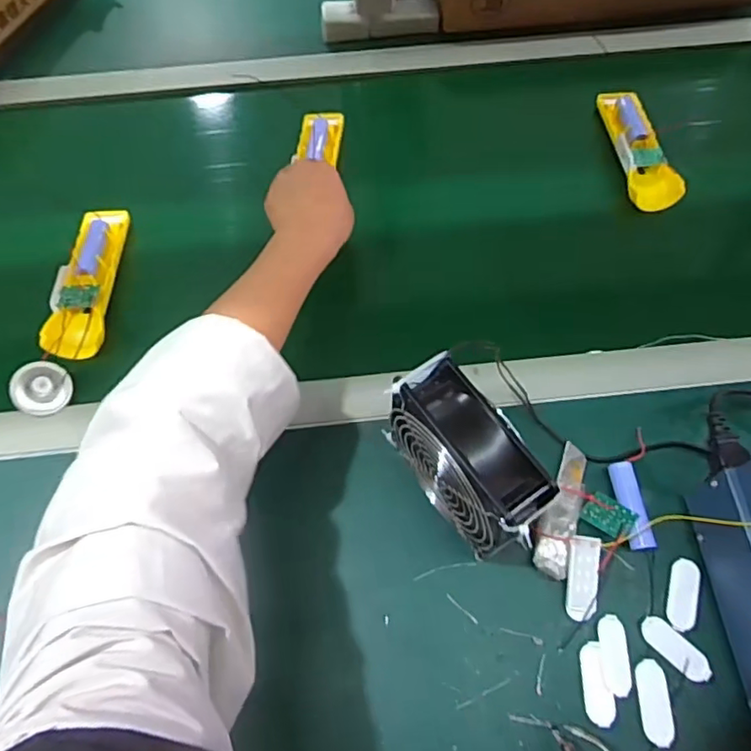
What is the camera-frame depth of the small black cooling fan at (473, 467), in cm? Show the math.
Edges: (403, 376), (528, 545)
Real span across the view ≈ 14.9 cm
Span in the image = √((528 − 403)² + (545 − 376)²) = 210 px
Focal length ≈ 590 px
Distance from the camera = focal length × real span / span in the image = 590 × 14.9 / 210 = 41.9 cm
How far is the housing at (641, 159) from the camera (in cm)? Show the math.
Edges: (604, 93), (667, 209)
Real span across the view ≈ 14.2 cm
Span in the image = √((667 − 604)² + (209 − 93)²) = 132 px
Distance from the camera = focal length × real span / span in the image = 590 × 14.2 / 132 = 63.5 cm
